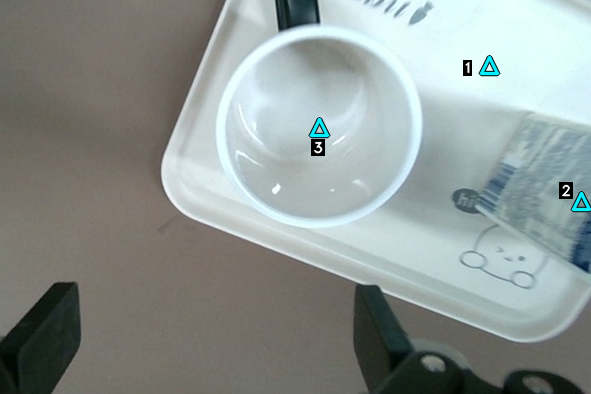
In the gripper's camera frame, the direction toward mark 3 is up.
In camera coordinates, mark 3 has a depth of 0.306 m.
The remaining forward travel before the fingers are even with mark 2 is 0.066 m.
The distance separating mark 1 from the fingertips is 0.234 m.
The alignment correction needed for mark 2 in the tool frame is 0.171 m right and 0.023 m up.
